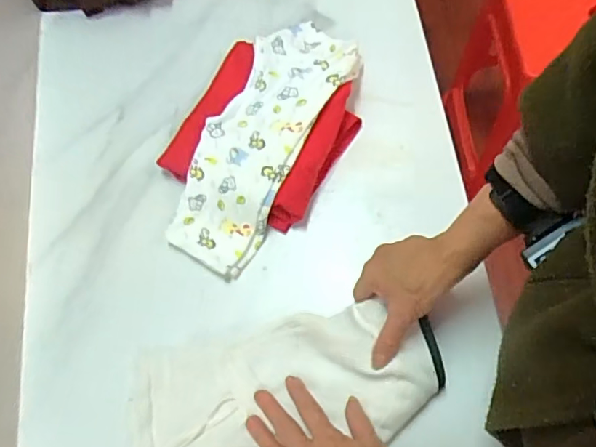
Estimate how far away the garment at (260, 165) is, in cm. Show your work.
Opposite edges: (332, 36), (186, 255)
Actual size: about 29.0 cm
Size in pixels = sqrt((332 - 186)^2 + (255 - 36)^2) = 263 px
Focal length: about 540 px
Depth = focal length * actual size / size in pixels = 540 * 29.0 / 263 = 59.5 cm
